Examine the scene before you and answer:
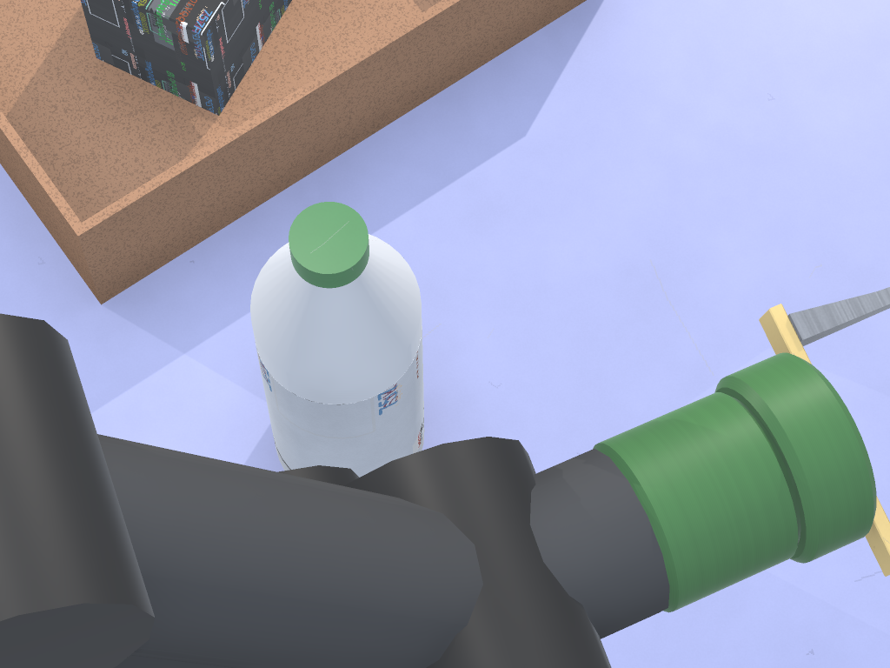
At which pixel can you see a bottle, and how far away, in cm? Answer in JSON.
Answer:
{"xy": [340, 344], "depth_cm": 91.4}

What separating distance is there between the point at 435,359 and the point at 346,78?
136 millimetres

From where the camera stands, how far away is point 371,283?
90.6 cm

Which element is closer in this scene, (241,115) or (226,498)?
(226,498)

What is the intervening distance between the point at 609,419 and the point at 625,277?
72 millimetres

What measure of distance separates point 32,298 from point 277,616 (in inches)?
14.90

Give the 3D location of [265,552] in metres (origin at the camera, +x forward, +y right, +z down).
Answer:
(0.757, -0.058, 0.070)

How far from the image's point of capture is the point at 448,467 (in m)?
0.855

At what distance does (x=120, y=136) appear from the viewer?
113.2 cm

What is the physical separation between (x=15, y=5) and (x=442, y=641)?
1.566 ft

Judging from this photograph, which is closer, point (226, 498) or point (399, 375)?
point (226, 498)

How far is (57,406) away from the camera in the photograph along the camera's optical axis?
70.0cm

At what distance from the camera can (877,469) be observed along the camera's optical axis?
3.507 feet

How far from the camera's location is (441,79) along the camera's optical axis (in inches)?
44.63

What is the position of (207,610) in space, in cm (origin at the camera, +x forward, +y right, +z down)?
(74.5, -7.5, 8.7)

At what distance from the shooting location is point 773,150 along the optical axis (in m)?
1.132

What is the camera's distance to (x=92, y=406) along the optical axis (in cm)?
108.1

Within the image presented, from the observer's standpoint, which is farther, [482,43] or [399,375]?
[482,43]
